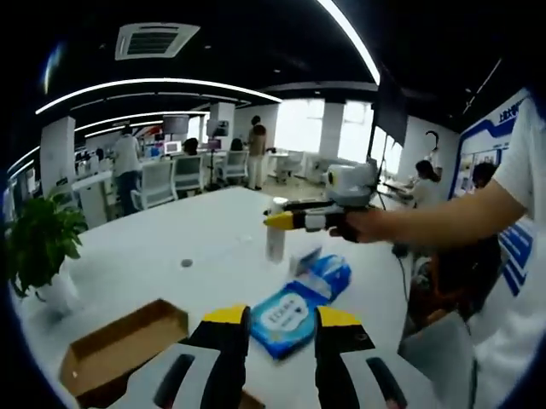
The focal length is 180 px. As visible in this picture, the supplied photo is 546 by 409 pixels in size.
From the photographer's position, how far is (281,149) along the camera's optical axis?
5.372m

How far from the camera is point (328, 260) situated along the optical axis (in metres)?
0.491

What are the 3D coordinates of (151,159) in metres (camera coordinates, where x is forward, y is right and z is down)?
(3.720, -3.537, -1.678)

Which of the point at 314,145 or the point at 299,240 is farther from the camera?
the point at 314,145

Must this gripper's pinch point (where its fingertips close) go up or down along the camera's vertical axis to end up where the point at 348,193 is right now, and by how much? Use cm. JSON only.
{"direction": "up", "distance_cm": 9.6}

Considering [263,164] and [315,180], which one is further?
[315,180]

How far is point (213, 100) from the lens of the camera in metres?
4.997

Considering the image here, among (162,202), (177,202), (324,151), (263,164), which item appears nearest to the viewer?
(177,202)

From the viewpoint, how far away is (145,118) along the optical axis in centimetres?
440.2

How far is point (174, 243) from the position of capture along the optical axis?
0.574 metres

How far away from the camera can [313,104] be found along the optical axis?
4576 millimetres

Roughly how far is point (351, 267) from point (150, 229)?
81.8 centimetres

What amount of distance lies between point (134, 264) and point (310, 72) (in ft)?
15.018

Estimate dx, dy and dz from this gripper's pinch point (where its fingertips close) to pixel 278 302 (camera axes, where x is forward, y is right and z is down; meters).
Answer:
(0.242, -0.005, 0.125)

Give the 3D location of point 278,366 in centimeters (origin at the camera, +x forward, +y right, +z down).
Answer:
(25.7, -0.7, 27.2)

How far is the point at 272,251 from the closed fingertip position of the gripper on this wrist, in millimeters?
210

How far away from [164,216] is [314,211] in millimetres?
787

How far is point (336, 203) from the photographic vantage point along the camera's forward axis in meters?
0.302

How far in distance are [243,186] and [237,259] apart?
11.572 feet

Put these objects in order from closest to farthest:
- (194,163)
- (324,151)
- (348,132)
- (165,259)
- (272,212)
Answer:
1. (272,212)
2. (165,259)
3. (194,163)
4. (348,132)
5. (324,151)

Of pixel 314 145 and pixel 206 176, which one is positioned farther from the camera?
pixel 314 145

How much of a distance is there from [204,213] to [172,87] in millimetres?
5198

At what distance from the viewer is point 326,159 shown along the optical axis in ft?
15.618

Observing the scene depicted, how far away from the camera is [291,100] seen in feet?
15.962

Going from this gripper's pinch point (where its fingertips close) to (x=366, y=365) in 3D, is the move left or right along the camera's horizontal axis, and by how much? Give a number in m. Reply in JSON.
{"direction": "right", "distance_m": 0.034}

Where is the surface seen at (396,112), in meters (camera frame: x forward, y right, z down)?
(0.755, 0.671, -0.646)

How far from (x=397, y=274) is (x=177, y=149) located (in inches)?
141.77
